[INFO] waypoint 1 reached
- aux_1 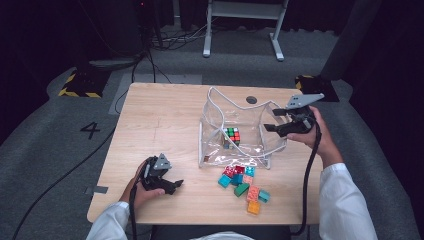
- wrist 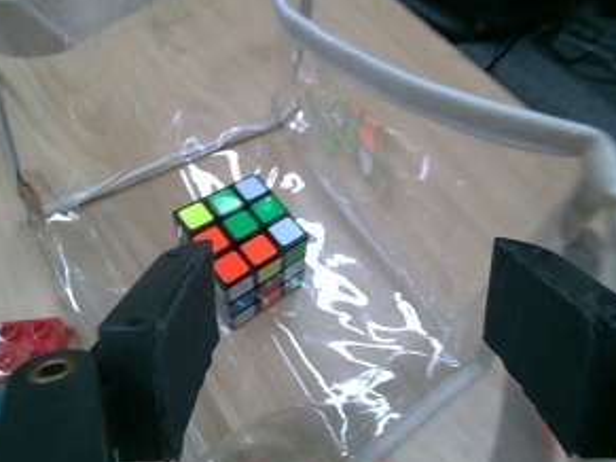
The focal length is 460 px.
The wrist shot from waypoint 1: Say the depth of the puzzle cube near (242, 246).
About 9.6 inches.
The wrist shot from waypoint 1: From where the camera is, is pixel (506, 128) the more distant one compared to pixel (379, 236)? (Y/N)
N.
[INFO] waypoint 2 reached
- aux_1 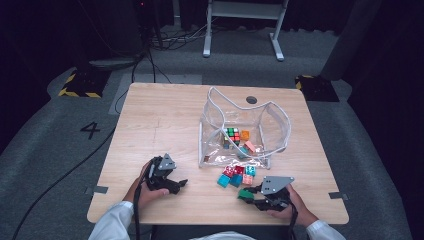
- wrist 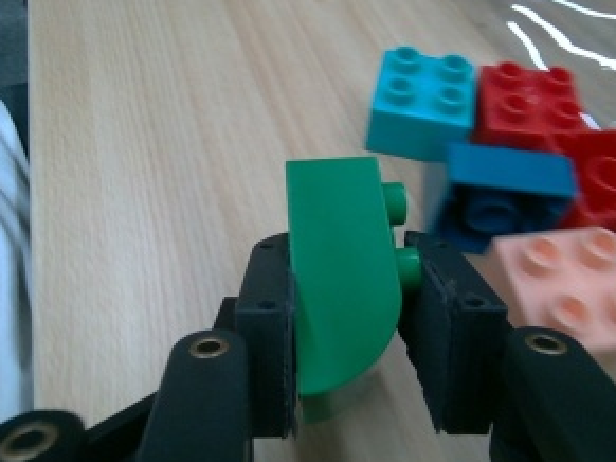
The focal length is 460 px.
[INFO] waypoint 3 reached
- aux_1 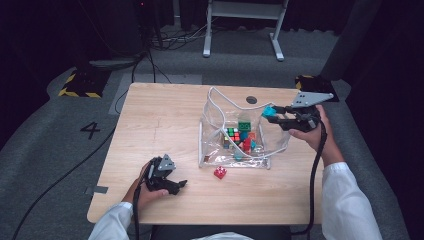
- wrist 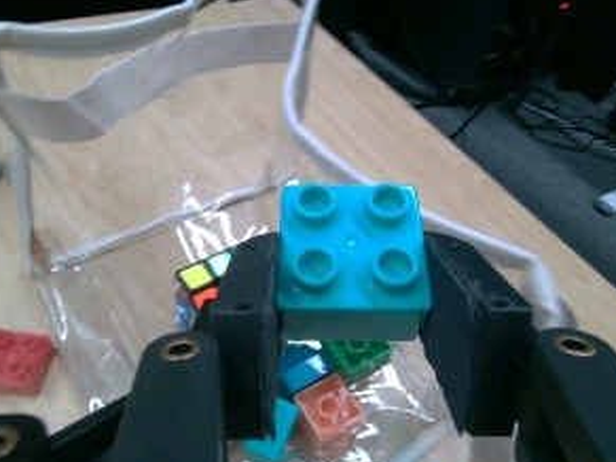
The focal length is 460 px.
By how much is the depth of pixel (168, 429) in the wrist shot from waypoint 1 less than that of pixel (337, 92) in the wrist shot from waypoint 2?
4.3 inches.
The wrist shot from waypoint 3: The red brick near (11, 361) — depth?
About 10.3 inches.
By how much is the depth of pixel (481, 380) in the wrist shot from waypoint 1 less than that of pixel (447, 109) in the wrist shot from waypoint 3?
56.6 inches.
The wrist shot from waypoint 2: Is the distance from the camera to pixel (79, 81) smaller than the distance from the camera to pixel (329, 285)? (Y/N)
N.
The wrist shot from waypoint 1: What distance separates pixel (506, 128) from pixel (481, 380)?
About 8.3 inches.
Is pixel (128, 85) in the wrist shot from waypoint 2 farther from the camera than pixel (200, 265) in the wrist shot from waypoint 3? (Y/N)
N.
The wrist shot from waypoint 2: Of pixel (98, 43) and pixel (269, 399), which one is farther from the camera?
Pixel (98, 43).
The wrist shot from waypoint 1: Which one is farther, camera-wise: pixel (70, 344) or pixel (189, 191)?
Pixel (189, 191).
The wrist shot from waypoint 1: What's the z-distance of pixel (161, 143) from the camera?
About 13.9 inches.
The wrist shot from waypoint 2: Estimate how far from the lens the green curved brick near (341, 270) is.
About 3.4 inches.
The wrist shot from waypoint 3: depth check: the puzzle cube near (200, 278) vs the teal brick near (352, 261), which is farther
The puzzle cube.
